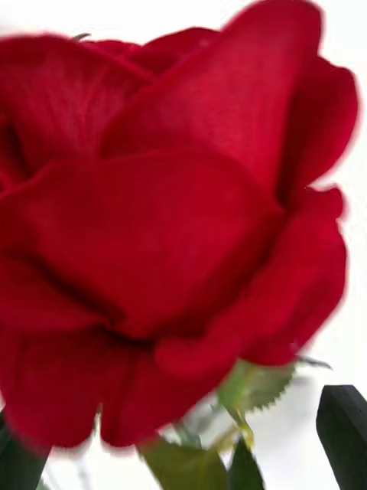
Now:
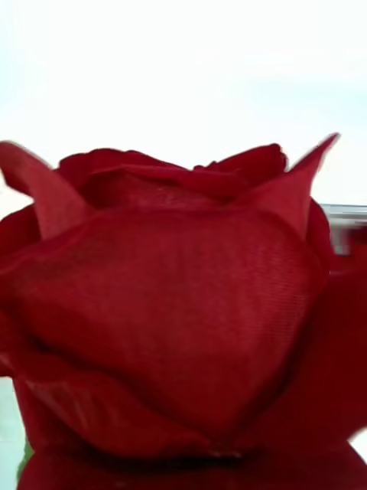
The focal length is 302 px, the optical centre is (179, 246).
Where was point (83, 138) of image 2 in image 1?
out of view
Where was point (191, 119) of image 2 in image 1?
out of view
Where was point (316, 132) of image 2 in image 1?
out of view
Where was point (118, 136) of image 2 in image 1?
out of view
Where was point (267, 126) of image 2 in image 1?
out of view
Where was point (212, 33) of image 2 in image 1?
out of view
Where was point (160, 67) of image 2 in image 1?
out of view
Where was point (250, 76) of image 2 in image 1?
out of view
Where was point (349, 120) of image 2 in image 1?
out of view
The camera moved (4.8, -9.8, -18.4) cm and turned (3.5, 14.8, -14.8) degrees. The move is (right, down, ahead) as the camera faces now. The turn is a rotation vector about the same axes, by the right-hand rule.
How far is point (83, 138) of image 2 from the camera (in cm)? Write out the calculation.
Same point in image 1: out of view, so can't triangulate
Estimated depth ≈ 25.1 cm
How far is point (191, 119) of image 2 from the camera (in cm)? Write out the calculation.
Same point in image 1: out of view, so can't triangulate
Estimated depth ≈ 25.0 cm
